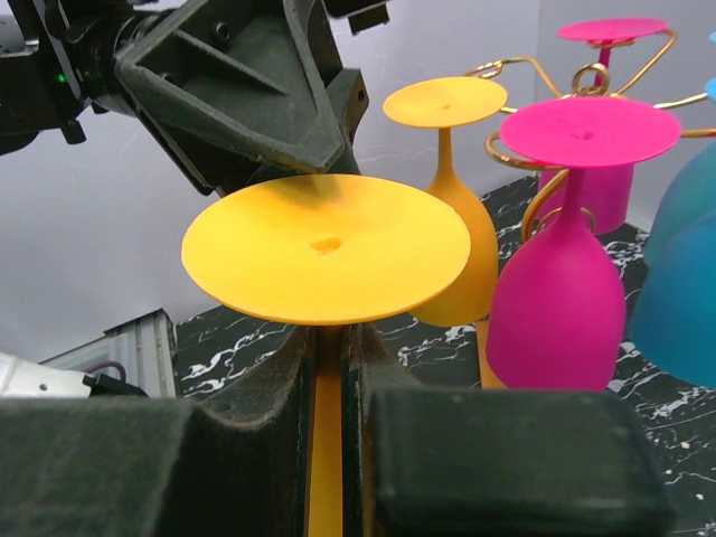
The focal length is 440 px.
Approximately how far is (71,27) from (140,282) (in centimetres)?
51.5

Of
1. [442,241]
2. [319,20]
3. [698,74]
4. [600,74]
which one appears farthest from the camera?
[698,74]

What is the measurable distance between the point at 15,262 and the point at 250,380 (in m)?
0.669

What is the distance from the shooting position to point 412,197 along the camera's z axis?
135 mm

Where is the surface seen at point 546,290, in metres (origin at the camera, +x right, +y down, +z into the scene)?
(0.101, 0.009, 0.235)

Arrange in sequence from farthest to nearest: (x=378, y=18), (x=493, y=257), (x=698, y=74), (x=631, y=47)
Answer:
(x=631, y=47) → (x=698, y=74) → (x=493, y=257) → (x=378, y=18)

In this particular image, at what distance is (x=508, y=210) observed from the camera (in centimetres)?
76.8

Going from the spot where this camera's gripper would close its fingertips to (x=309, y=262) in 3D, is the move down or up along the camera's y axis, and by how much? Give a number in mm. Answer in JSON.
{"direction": "up", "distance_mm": 19}

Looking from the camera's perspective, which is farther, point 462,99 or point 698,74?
point 698,74

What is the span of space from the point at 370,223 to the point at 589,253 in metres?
0.157

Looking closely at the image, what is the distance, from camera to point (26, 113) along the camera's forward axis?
208mm

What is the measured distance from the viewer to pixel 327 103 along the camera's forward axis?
0.459ft

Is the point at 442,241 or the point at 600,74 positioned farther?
the point at 600,74

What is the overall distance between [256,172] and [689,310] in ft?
0.824

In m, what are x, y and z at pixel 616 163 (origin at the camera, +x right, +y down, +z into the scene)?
(0.102, -0.043, 0.173)

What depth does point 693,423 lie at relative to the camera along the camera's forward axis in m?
0.428

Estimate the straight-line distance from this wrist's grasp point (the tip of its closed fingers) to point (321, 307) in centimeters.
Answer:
5.7

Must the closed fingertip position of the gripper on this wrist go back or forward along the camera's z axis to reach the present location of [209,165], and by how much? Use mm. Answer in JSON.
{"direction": "forward", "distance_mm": 33}

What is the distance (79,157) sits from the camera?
21.84 inches

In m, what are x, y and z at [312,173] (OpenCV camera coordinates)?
(-0.014, -0.029, 0.132)

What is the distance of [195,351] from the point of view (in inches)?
24.96

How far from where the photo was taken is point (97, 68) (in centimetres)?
21.8

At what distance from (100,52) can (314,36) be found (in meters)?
0.111

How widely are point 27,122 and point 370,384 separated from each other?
226 mm

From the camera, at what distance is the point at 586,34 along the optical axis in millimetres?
338

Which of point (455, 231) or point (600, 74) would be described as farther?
point (600, 74)

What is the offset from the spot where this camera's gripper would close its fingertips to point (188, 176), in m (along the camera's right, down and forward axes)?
(-0.066, -0.059, 0.042)
